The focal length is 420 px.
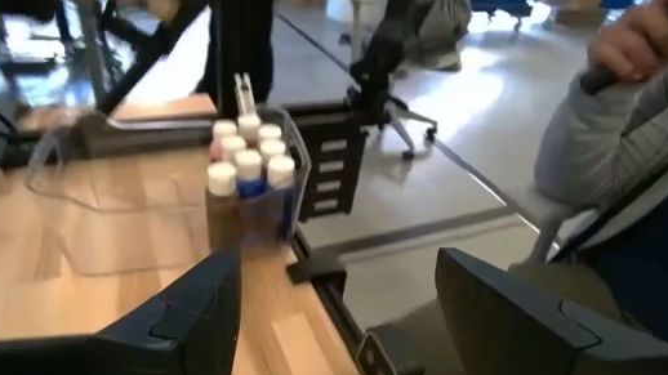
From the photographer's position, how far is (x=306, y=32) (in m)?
4.06

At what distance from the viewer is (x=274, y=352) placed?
14.04 inches

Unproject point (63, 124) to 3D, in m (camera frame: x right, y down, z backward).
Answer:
(-0.301, -0.070, -0.449)

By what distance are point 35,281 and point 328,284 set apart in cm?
28.4

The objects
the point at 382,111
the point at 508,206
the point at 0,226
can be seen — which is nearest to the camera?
the point at 0,226

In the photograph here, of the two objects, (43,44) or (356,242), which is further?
(43,44)

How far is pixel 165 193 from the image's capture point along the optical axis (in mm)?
516

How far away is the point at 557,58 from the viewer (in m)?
4.48

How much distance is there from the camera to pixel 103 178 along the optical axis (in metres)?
0.52

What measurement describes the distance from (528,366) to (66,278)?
43.7cm

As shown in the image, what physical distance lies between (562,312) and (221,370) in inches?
2.34

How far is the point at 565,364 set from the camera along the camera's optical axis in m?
0.06

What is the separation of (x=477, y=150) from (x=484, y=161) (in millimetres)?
125

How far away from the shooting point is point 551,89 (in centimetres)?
365.4

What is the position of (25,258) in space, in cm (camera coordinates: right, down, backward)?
(-31.3, 7.2, -40.3)

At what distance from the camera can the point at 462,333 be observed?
0.304ft

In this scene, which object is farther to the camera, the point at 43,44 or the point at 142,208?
the point at 43,44
